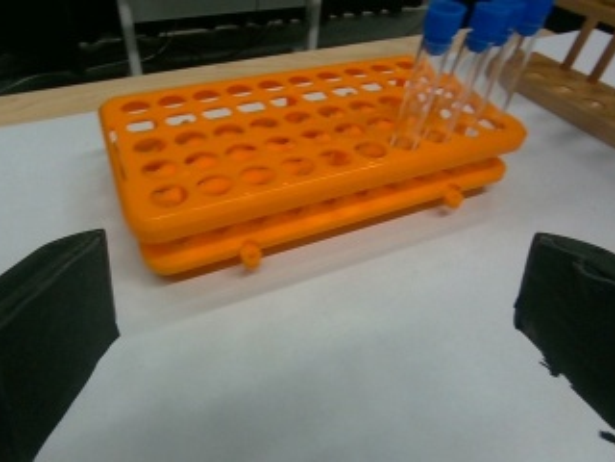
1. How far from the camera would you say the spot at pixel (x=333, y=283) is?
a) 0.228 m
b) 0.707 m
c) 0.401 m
a
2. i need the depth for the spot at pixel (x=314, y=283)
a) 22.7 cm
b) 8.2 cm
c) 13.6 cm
a
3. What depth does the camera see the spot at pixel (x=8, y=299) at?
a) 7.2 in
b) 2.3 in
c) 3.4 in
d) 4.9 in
b
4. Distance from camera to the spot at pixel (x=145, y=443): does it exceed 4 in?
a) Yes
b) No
a
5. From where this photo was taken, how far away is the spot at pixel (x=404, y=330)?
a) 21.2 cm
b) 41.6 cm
a
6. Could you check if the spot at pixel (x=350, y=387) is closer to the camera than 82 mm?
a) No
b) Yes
a
